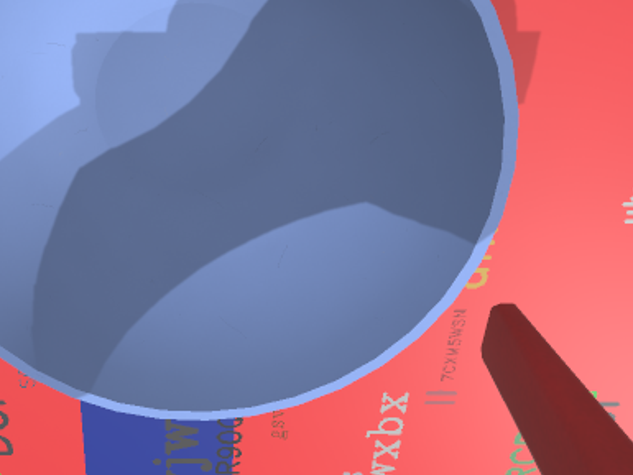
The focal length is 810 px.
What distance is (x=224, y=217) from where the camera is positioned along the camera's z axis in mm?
240

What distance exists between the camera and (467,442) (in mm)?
304

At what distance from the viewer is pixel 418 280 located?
21.3cm

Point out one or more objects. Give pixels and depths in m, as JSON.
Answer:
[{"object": "bowl", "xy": [199, 127], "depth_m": 0.226}]

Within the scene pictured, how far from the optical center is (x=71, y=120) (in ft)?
0.716

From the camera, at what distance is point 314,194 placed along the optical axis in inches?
9.27

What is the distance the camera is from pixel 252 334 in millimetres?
229

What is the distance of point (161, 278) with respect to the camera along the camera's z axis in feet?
0.766
